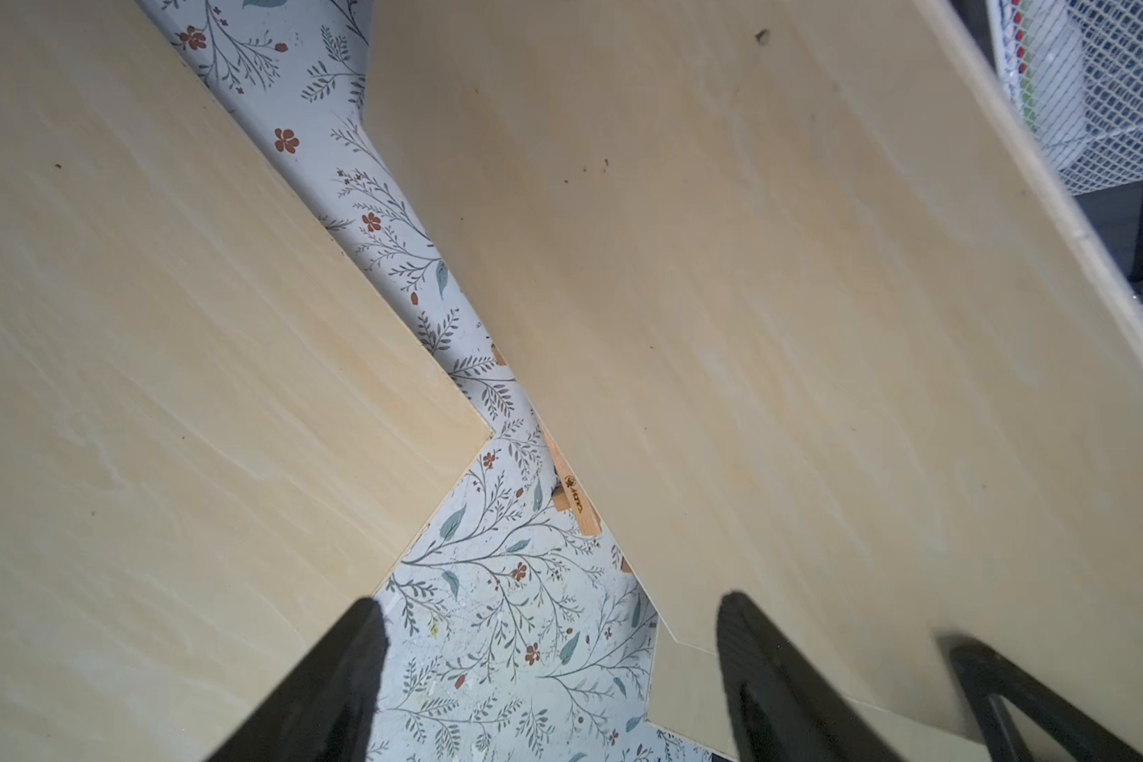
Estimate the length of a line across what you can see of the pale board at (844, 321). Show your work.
Real span ≈ 26.6 cm
Endpoints: (582, 483), (1062, 189)
Apparent span = √((1062 − 582)² + (483 − 189)²) = 563 px
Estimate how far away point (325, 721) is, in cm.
7.1
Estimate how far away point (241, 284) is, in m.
0.273
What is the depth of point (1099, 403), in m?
0.112
